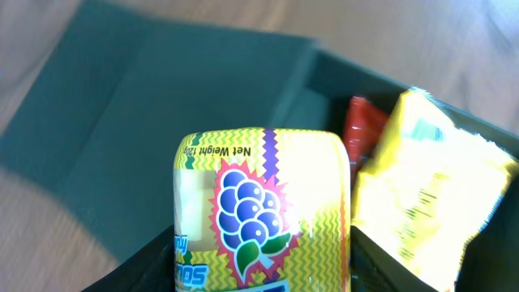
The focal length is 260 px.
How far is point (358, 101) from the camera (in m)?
0.210
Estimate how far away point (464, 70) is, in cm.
25.7
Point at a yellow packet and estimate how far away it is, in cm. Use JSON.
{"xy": [433, 182], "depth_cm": 17.4}
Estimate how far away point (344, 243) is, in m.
0.069
